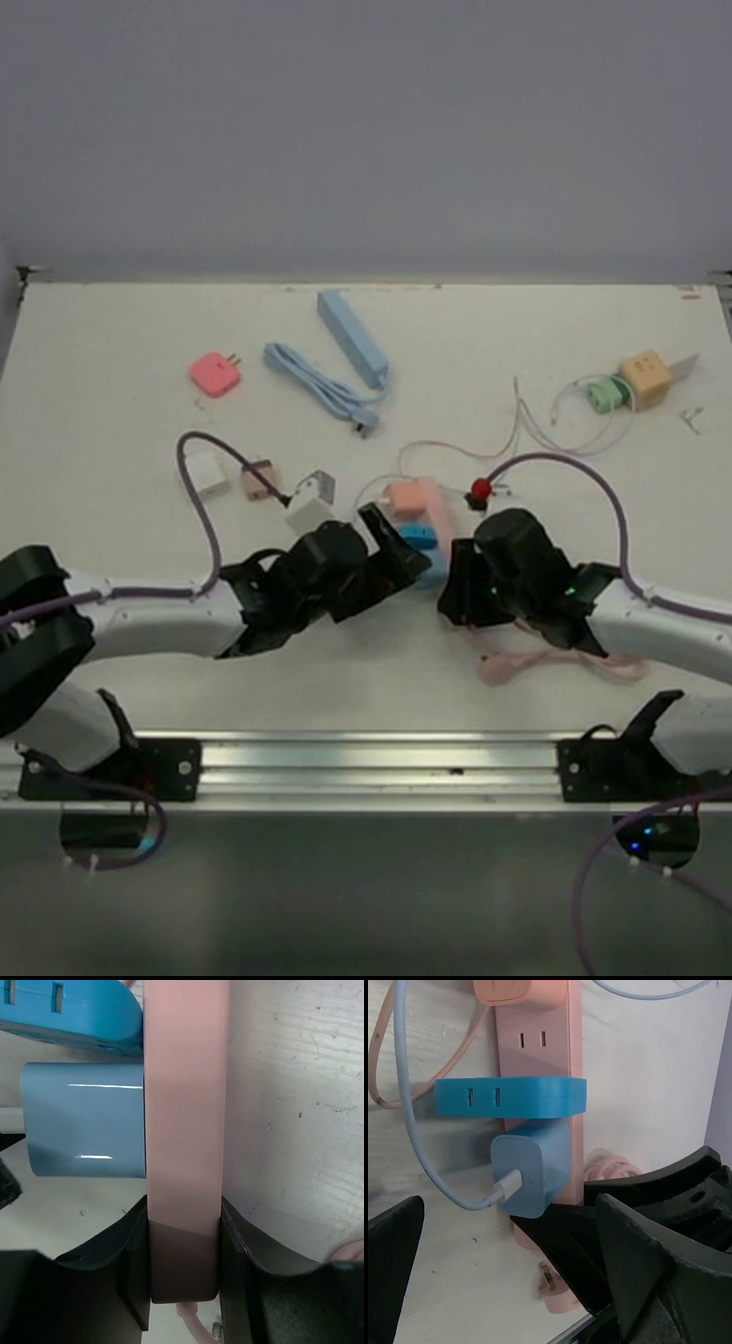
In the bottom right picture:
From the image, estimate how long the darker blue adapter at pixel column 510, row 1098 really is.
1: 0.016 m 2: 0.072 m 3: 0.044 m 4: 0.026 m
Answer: 2
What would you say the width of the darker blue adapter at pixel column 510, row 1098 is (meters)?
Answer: 0.016 m
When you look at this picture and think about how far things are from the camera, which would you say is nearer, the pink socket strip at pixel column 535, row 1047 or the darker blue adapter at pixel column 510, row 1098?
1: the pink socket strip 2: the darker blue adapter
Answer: 2
